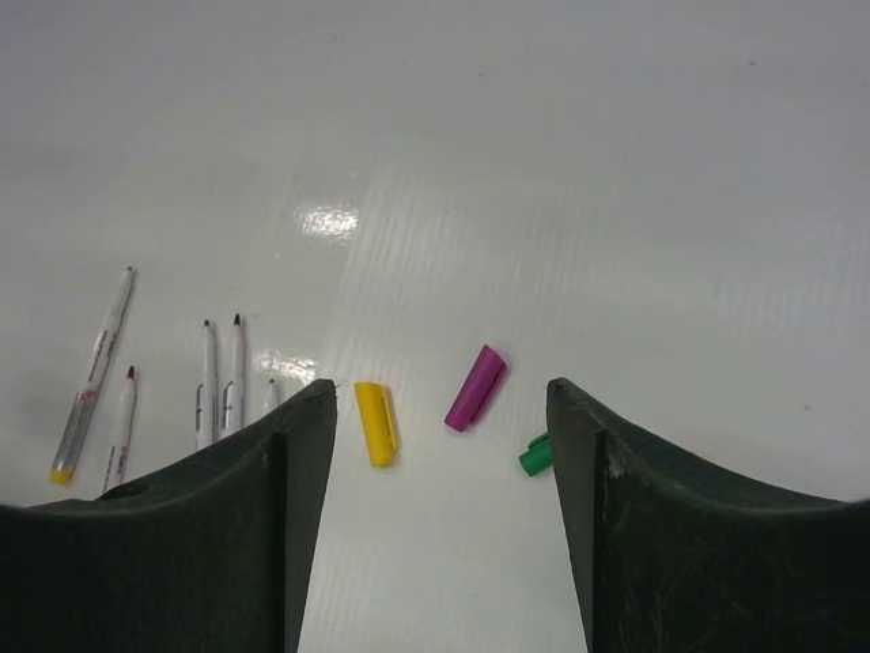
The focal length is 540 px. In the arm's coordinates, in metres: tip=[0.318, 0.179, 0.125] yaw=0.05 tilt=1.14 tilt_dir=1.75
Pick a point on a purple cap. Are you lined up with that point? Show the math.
Purple cap: at (484, 377)
Spot straight below the gripper: (502, 419)
Offset right in the image ≈ -0.006 m
Offset up in the image ≈ 0.018 m
Image right, in the arm's axes = (cos(yaw), sin(yaw)) = (cos(0.05), sin(0.05)) = (0.999, 0.050)
Image up, in the arm's axes = (-sin(yaw), cos(yaw)) = (-0.050, 0.999)
Move = offset right × image right + offset up × image up = -0.006 × (0.999, 0.050) + 0.018 × (-0.050, 0.999) = (-0.007, 0.018) m
New position = tip + move = (0.318, 0.179) + (-0.007, 0.018) = (0.311, 0.197) m
Length of the move = √((-0.007)² + 0.018²) = 0.019 m
Lined up (within 0.02 m)? 0.019 < 0.02, so yes
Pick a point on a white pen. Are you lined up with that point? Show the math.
White pen: at (89, 391)
Spot straight below the gripper: (502, 419)
Offset right in the image ≈ -0.238 m
Offset up in the image ≈ 0.019 m
Image right, in the arm's axes = (cos(yaw), sin(yaw)) = (cos(0.05), sin(0.05)) = (0.999, 0.050)
Image up, in the arm's axes = (-sin(yaw), cos(yaw)) = (-0.050, 0.999)
Move = offset right × image right + offset up × image up = -0.238 × (0.999, 0.050) + 0.019 × (-0.050, 0.999) = (-0.239, 0.007) m
New position = tip + move = (0.318, 0.179) + (-0.239, 0.007) = (0.079, 0.186) m
Length of the move = √((-0.239)² + 0.007²) = 0.239 m
Lined up (within 0.02 m)? 0.239 ≥ 0.02, so no
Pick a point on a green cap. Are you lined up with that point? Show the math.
Green cap: at (536, 459)
Spot straight below the gripper: (502, 419)
Offset right in the image ≈ 0.016 m
Offset up in the image ≈ -0.019 m
Image right, in the arm's axes = (cos(yaw), sin(yaw)) = (cos(0.05), sin(0.05)) = (0.999, 0.050)
Image up, in the arm's axes = (-sin(yaw), cos(yaw)) = (-0.050, 0.999)
Move = offset right × image right + offset up × image up = 0.016 × (0.999, 0.050) + (-0.019) × (-0.050, 0.999) = (0.017, -0.018) m
New position = tip + move = (0.318, 0.179) + (0.017, -0.018) = (0.335, 0.161) m
Length of the move = √(0.017² + (-0.018)²) = 0.025 m
Lined up (within 0.02 m)? 0.025 ≥ 0.02, so no
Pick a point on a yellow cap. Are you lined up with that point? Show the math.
Yellow cap: at (373, 397)
Spot straight below the gripper: (502, 419)
Offset right in the image ≈ -0.062 m
Offset up in the image ≈ 0.010 m
Image right, in the arm's axes = (cos(yaw), sin(yaw)) = (cos(0.05), sin(0.05)) = (0.999, 0.050)
Image up, in the arm's axes = (-sin(yaw), cos(yaw)) = (-0.050, 0.999)
Move = offset right × image right + offset up × image up = -0.062 × (0.999, 0.050) + 0.010 × (-0.050, 0.999) = (-0.062, 0.007) m
New position = tip + move = (0.318, 0.179) + (-0.062, 0.007) = (0.256, 0.186) m
Length of the move = √((-0.062)² + 0.007²) = 0.062 m
Lined up (within 0.02 m)? 0.062 ≥ 0.02, so no
